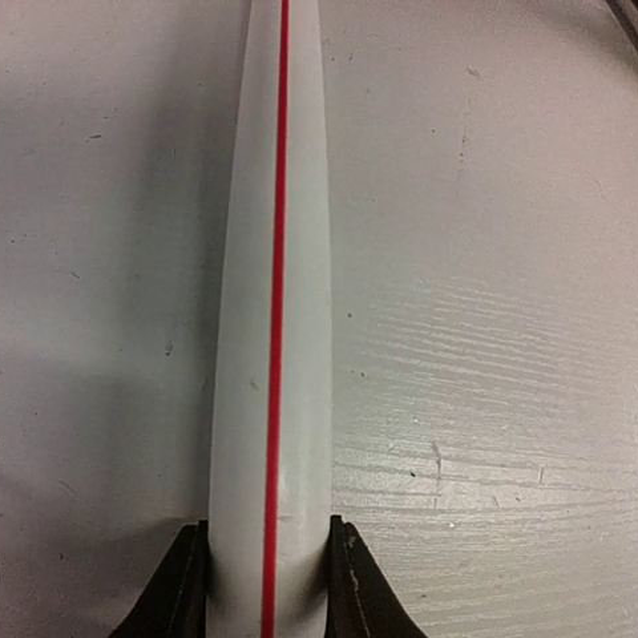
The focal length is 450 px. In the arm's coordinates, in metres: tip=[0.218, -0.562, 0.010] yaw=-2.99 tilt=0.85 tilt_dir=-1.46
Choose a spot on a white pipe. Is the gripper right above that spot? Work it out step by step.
White pipe: at (242, 406)
Spot straight below the gripper: (270, 537)
Gap right in the image ≈ -0.007 m
Gap up in the image ≈ 0.028 m
Image right, in the arm's axes = (cos(yaw), sin(yaw)) = (cos(-2.99), sin(-2.99)) = (-0.989, -0.151)
Image up, in the arm's axes = (-sin(yaw), cos(yaw)) = (0.151, -0.989)
Move = gap right × image right + gap up × image up = -0.007 × (-0.989, -0.151) + 0.028 × (0.151, -0.989) = (0.011, -0.027) m
New position = tip + move = (0.218, -0.562) + (0.011, -0.027) = (0.229, -0.589) m
Length of the move = √(0.011² + (-0.027)²) = 0.029 m
Lined up (within 0.02 m)? 0.029 ≥ 0.02, so no
